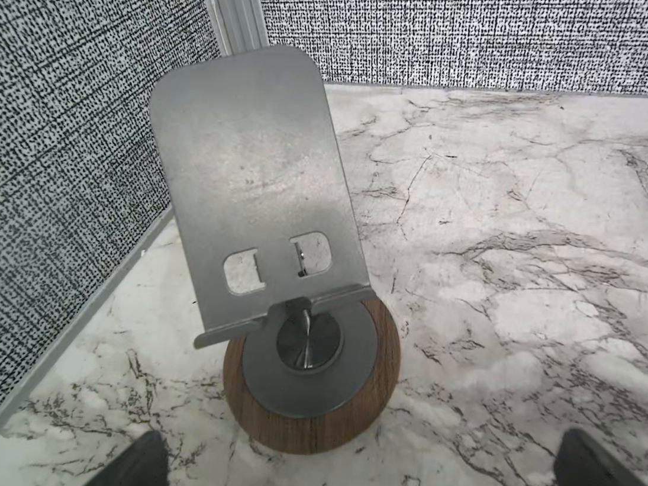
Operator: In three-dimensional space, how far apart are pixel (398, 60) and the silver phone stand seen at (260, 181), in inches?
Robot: 13.5 in
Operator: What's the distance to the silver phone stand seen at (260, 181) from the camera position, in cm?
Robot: 16.0 cm
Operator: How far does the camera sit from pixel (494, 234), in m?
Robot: 0.255 m
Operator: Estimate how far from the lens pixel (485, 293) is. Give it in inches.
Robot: 9.0 in
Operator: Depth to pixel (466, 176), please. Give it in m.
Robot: 0.299 m
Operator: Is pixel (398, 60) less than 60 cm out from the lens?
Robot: yes
